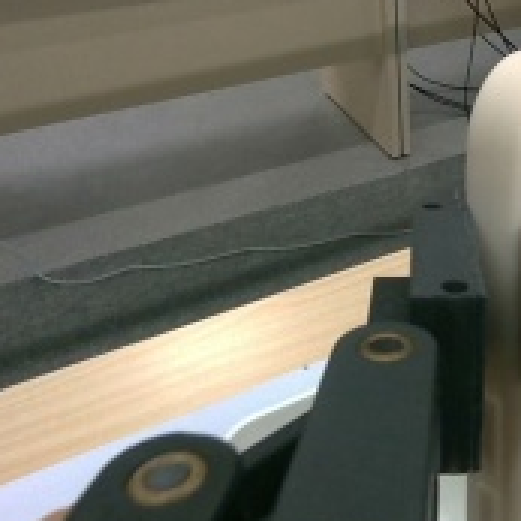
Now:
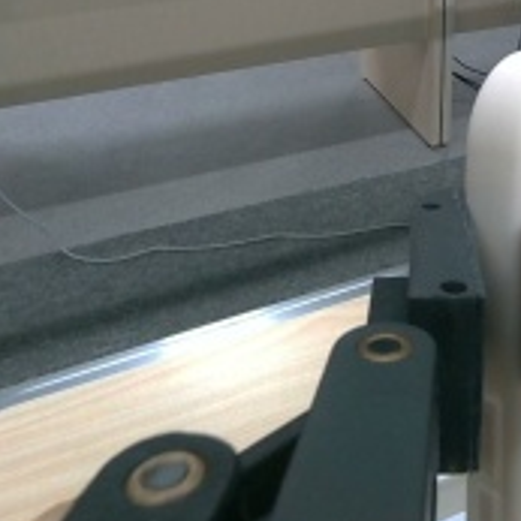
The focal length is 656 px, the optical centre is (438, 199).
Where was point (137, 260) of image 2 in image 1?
[111, 280]
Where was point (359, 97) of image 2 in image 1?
[322, 114]
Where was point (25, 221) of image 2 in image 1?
[0, 249]
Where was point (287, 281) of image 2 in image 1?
[258, 292]
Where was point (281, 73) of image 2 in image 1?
[246, 94]
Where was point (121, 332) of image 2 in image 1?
[100, 349]
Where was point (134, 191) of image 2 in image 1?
[105, 214]
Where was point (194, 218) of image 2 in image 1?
[165, 237]
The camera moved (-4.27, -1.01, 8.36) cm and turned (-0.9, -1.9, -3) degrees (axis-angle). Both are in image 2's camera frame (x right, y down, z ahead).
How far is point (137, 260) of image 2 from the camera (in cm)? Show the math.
In image 1: (111, 280)
Lens distortion: small
Corrected for the turn = (111, 280) rotated by (0.9, 1.9, 3) degrees = (135, 252)
Parallax in y = 252 - 260 = -8 px, too small to triangulate
Depth ≈ 147.7 cm
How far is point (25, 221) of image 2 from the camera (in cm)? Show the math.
In image 1: (0, 249)
Lens distortion: too large to triangulate
Depth ≈ 159.6 cm
